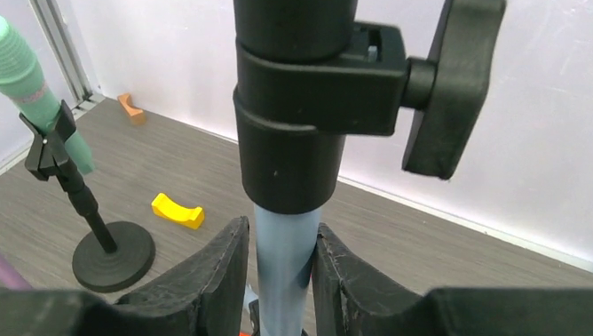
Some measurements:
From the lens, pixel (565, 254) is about 58.0 cm away.
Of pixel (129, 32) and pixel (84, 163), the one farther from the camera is pixel (129, 32).
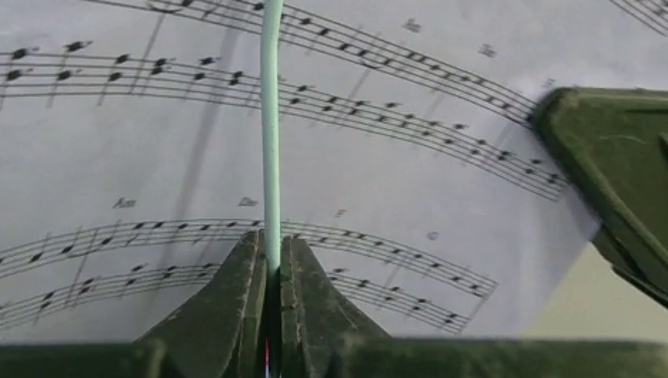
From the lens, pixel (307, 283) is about 11.0 cm away.
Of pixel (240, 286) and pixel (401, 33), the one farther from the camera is pixel (401, 33).
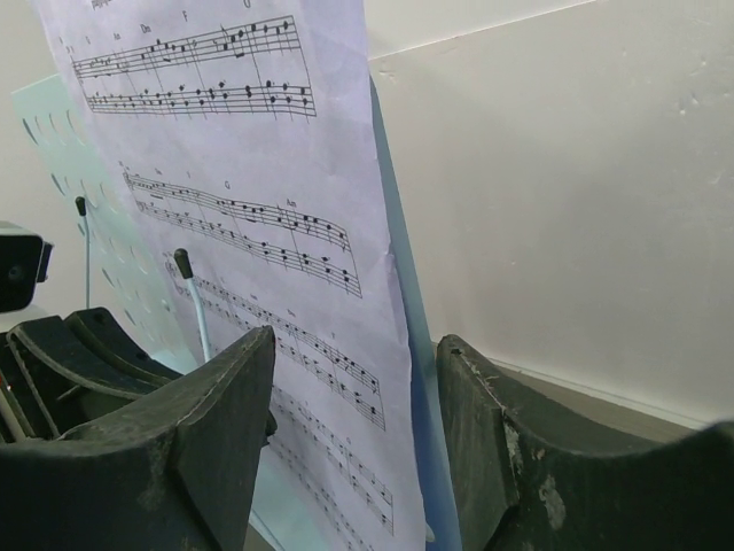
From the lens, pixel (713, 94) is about 47.6 cm away.
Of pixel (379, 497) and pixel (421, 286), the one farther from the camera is pixel (421, 286).
